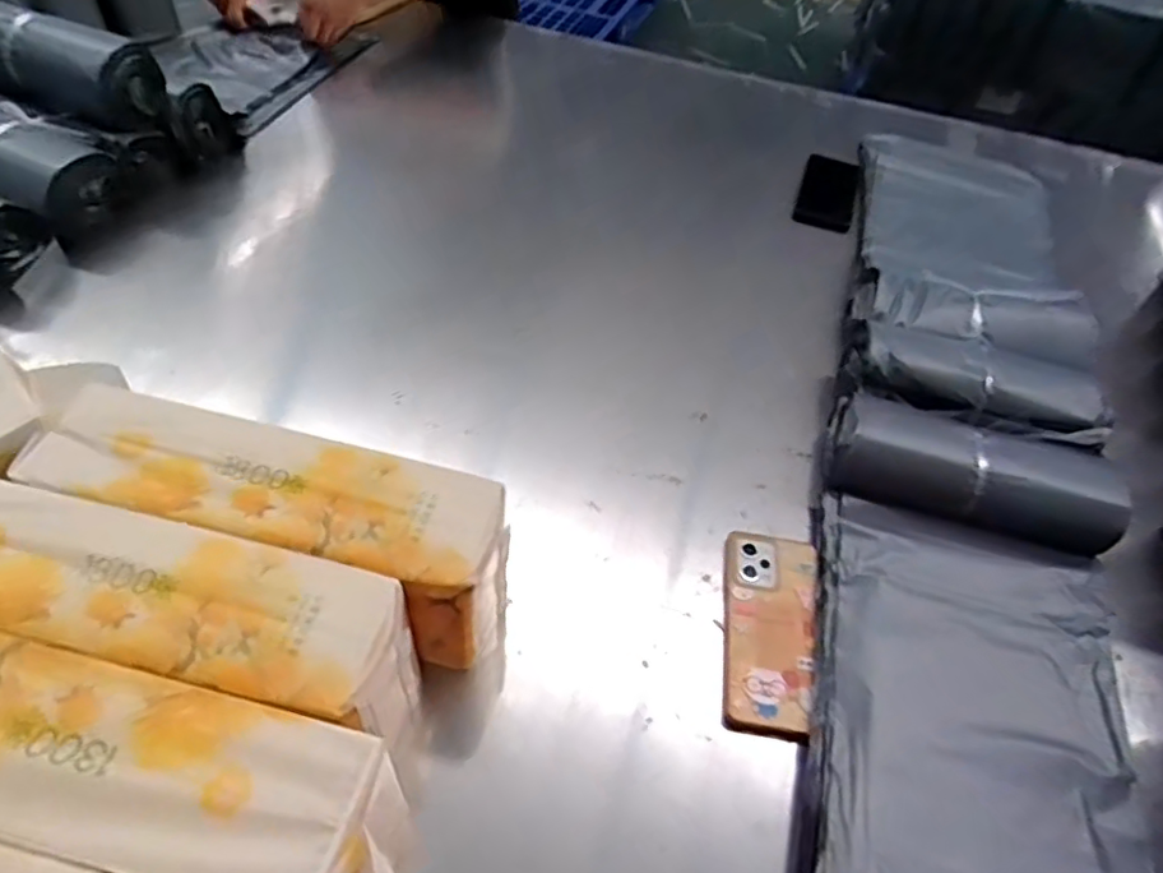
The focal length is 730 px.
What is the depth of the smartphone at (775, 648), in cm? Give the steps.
Opposite edges: (769, 535), (769, 735)
Real size across the line of sight ≈ 16.2 cm
Size in pixels = 735 - 535 = 200 px
Depth = focal length · real size / size in pixels = 730 · 16.2 / 200 = 59.1 cm
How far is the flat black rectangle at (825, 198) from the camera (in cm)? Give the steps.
Opposite edges: (837, 159), (819, 228)
Real size across the line of sight ≈ 9.8 cm
Size in pixels = √((837 - 819)² + (228 - 159)²) = 71 px
Depth = focal length · real size / size in pixels = 730 · 9.8 / 71 = 100.8 cm
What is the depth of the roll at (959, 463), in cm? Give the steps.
Opposite edges: (827, 434), (1130, 517)
Real size across the line of sight ≈ 28.7 cm
Size in pixels = √((1130 - 827)² + (517 - 434)²) = 314 px
Depth = focal length · real size / size in pixels = 730 · 28.7 / 314 = 66.7 cm
